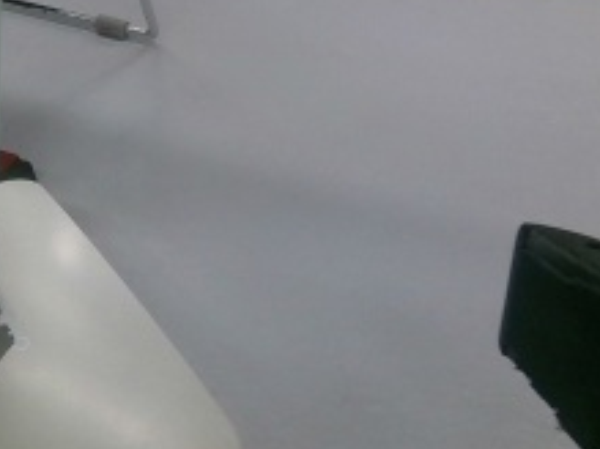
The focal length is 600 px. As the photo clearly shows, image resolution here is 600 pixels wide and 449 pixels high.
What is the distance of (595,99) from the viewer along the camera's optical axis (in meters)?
0.291

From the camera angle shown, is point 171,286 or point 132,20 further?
point 132,20

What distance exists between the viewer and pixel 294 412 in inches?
6.43

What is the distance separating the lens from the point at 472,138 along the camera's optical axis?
263 millimetres

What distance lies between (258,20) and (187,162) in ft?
0.430

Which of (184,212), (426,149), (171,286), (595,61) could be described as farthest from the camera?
(595,61)

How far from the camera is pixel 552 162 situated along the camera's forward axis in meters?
0.255

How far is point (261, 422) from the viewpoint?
0.160 meters

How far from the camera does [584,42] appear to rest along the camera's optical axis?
33.0 cm

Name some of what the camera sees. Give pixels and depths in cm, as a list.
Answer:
- eraser [80, 387]: 16.0 cm

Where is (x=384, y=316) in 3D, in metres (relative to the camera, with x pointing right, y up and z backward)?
(0.025, -0.028, -0.191)

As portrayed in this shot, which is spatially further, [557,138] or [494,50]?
[494,50]

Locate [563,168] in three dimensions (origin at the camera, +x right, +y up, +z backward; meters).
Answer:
(0.100, 0.022, -0.253)

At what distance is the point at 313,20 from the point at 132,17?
0.102 m

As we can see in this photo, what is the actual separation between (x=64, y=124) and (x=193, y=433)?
0.518 ft

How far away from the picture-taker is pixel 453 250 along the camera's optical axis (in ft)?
0.701

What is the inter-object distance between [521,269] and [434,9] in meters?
0.291

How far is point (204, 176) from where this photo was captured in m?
0.233
